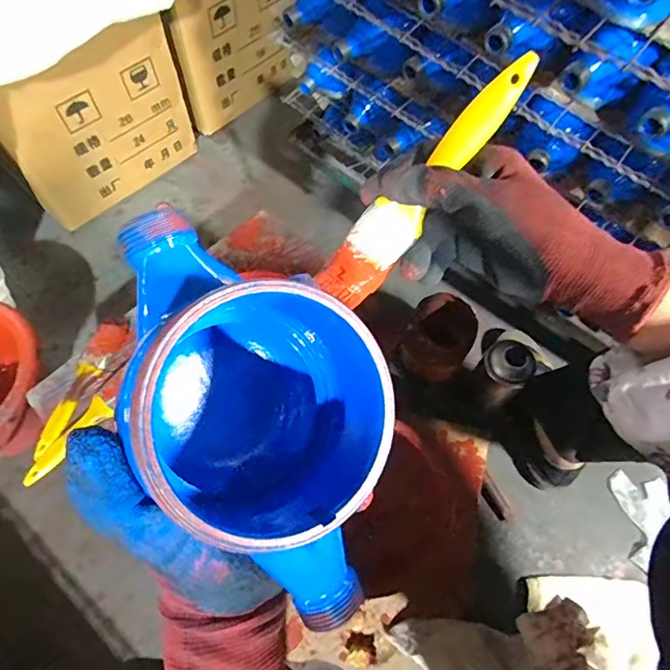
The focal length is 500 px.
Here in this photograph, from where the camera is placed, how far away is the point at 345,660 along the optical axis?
2.038 feet

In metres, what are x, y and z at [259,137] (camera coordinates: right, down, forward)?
(-0.156, -0.408, 1.044)

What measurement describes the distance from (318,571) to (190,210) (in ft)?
2.856

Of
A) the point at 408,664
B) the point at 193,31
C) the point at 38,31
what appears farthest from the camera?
the point at 193,31

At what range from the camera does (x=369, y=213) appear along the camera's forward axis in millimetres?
312

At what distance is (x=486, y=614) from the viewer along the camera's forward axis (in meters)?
0.651

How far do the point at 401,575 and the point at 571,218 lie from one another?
548mm

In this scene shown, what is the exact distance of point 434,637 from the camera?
0.610 meters

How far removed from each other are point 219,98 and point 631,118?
730mm

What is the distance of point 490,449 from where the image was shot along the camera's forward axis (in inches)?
28.61

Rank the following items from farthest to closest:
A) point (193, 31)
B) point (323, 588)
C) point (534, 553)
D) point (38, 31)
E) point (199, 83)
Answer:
point (199, 83) → point (193, 31) → point (534, 553) → point (38, 31) → point (323, 588)

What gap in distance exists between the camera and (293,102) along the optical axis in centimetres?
77.5

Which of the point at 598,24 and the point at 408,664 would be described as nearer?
the point at 598,24

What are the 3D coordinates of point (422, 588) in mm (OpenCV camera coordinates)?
(115, 334, 665)

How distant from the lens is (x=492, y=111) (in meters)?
0.293

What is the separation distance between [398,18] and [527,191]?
1.369 feet

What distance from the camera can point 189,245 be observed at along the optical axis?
181mm

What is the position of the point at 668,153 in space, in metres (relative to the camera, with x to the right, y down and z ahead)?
(0.329, -0.180, 0.499)

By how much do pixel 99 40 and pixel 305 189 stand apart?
15.42 inches

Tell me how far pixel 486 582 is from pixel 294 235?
0.524 meters

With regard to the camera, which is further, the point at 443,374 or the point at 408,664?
the point at 443,374

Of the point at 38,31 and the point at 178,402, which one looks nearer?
the point at 178,402

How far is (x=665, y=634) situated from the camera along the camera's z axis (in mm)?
393
